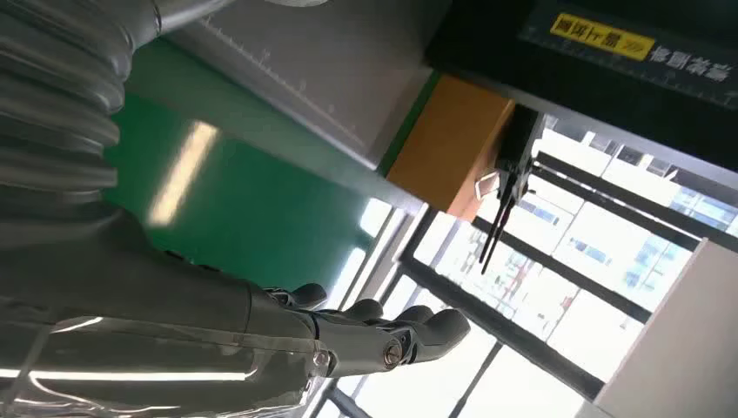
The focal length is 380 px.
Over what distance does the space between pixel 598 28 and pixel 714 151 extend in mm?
160

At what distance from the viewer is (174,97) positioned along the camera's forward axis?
0.271 meters

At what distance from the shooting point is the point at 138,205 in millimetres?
305

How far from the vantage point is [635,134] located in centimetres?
35.8

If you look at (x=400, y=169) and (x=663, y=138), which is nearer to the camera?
(x=663, y=138)

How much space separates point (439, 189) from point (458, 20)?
240mm

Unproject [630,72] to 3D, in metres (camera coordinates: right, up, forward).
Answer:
(0.258, 0.139, 0.364)

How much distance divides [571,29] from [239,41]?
33.9 centimetres

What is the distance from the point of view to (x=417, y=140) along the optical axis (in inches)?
23.41

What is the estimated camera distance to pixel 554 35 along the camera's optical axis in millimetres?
397

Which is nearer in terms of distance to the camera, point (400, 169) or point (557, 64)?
point (557, 64)

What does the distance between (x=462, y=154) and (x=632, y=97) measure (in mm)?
235

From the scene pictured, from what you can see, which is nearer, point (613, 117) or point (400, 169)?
point (613, 117)

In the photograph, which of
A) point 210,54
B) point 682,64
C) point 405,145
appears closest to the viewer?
point 210,54

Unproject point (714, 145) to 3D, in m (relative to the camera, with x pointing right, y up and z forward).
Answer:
(0.310, 0.061, 0.331)

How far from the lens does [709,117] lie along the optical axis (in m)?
0.334

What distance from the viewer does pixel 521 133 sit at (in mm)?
566

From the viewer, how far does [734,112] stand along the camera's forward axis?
32.7 centimetres

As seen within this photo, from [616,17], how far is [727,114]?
0.136 metres

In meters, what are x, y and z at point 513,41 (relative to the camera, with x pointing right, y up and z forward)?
(0.163, 0.192, 0.414)

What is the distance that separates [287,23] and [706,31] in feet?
1.234

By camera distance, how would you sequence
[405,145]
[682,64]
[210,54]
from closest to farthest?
[210,54] < [682,64] < [405,145]

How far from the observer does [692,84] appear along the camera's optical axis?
34.2 centimetres
